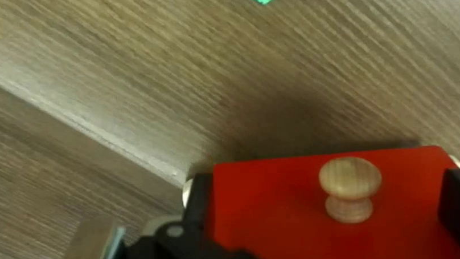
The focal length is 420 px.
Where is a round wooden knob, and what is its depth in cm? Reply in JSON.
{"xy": [350, 178], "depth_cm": 16.6}
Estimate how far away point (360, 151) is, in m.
0.216
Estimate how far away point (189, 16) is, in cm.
19.3
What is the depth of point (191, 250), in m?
0.105
